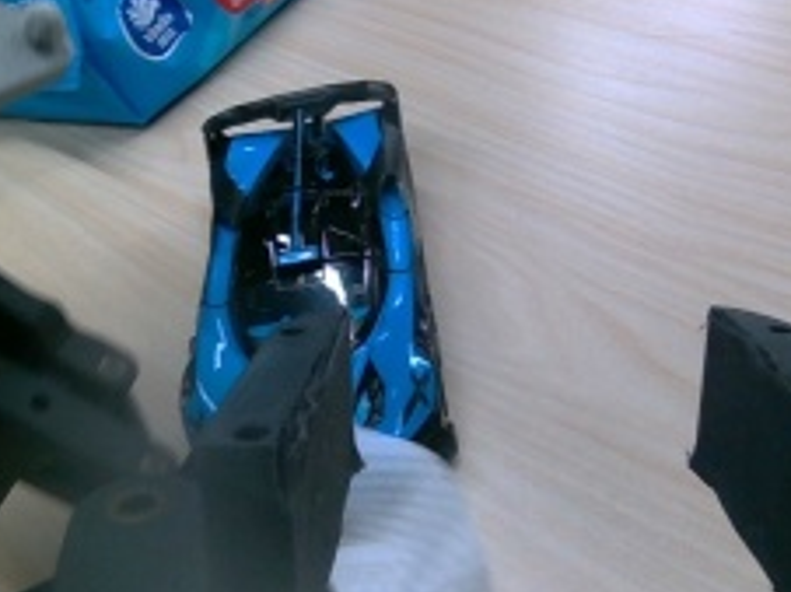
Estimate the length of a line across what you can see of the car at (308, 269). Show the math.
Physical size ~ 6.4 cm
Edge pixels: (208, 269), (425, 269)
Size in the image = 425 - 208 = 217 px
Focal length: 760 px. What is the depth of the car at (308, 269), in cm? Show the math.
Distance from the camera = focal length * physical size / size in the image = 760 * 6.4 / 217 = 22.4 cm
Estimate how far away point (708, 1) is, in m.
0.339
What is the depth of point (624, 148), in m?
0.276
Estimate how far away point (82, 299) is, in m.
0.257
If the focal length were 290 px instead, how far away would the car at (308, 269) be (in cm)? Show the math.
Distance from the camera = focal length * physical size / size in the image = 290 * 6.4 / 217 = 8.6 cm
